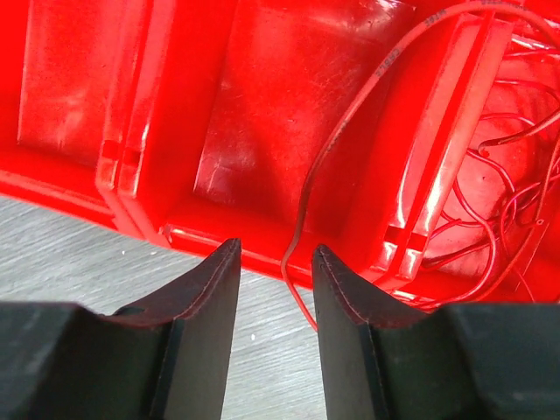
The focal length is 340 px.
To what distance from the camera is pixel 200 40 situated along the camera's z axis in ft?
0.53

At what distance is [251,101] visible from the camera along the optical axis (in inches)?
8.08

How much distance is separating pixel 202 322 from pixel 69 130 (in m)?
0.20

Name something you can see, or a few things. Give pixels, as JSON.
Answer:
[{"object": "single red wire", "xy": [350, 113]}]

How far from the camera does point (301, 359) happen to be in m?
0.24

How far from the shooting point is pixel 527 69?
19.0 cm

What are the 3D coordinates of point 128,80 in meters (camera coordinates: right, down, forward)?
(-0.060, -0.050, 0.132)

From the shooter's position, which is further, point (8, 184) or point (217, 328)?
point (8, 184)

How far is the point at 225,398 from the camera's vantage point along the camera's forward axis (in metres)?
0.25

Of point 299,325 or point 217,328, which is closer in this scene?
point 217,328

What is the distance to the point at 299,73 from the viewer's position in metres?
0.20

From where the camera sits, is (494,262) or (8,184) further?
(494,262)

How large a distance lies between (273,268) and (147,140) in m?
0.09

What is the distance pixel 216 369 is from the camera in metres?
0.10

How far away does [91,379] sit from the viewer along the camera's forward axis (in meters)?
0.04

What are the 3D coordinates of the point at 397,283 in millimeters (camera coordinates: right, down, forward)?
(50, 31, 146)

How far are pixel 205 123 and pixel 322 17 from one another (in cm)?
9.0

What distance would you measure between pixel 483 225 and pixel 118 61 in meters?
0.21
